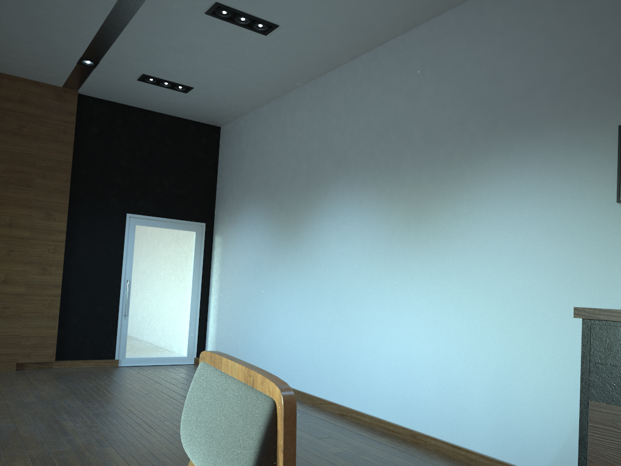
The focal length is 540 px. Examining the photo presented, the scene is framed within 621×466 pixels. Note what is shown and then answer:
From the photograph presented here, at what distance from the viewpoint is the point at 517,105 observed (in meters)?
3.99

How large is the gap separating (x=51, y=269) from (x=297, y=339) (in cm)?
342

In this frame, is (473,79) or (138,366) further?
(138,366)

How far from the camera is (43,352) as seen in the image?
6.94 metres

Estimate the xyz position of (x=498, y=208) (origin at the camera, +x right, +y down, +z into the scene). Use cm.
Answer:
(142, -37, 406)

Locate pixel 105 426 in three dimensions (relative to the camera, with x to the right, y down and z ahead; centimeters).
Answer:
(-171, 141, 448)

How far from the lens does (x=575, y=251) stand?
3532 millimetres

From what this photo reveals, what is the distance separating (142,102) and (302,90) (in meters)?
2.48

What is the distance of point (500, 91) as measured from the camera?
13.5 ft

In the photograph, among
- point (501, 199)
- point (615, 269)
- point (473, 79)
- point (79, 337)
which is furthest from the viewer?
point (79, 337)

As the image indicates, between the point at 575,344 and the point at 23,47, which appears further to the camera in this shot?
the point at 23,47

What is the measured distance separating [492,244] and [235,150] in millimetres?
4855

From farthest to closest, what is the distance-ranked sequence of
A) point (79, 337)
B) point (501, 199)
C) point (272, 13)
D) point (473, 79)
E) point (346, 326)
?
point (79, 337) > point (346, 326) > point (272, 13) > point (473, 79) > point (501, 199)

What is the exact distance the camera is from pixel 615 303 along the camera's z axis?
3.29m

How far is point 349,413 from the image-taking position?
17.3ft

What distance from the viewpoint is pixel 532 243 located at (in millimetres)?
3797

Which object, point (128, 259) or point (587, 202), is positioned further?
point (128, 259)

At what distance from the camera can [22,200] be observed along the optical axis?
6829 mm

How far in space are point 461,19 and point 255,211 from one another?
369 cm

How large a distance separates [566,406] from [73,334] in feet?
20.1

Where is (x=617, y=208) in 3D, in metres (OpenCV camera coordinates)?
(1.90, -0.31, 3.33)

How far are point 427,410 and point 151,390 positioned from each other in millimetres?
3193

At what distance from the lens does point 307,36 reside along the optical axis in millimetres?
5268
